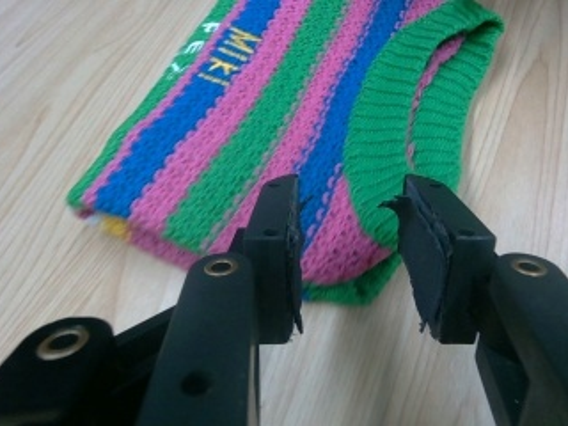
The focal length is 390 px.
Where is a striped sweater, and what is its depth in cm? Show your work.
Location: (316, 89)
Edge pixels: (156, 84), (458, 172)
Size in pixels = √((458 − 156)² + (172 − 84)²) = 315 px
Actual size ≈ 12.7 cm
Depth = focal length × actual size / size in pixels = 390 × 12.7 / 315 = 15.7 cm
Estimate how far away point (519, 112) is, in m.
0.157
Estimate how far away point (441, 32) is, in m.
0.166
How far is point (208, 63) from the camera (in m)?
0.162
